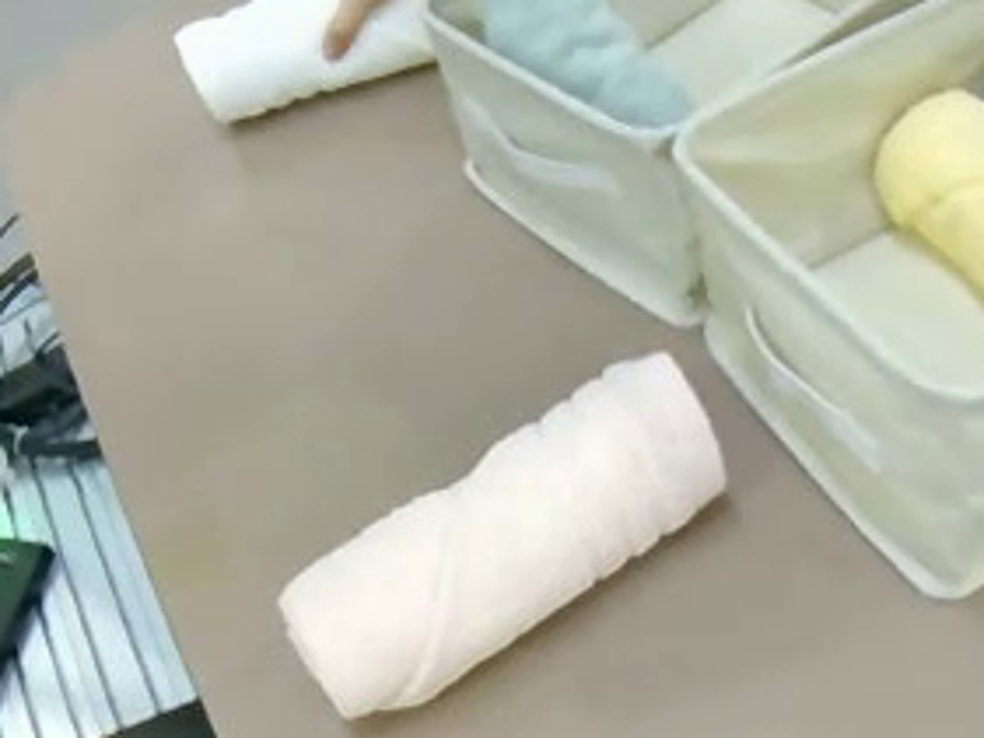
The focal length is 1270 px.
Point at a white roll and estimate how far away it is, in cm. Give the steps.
Location: (446, 582)
Endpoints: (314, 670), (701, 412)
Apparent span = √((701 - 314)² + (670 - 412)²) = 465 px
Physical span ≈ 21.2 cm
Depth = focal length × physical span / apparent span = 1270 × 21.2 / 465 = 57.9 cm
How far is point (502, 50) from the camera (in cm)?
68.0
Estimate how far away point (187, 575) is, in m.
0.680
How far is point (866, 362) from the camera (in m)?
0.502
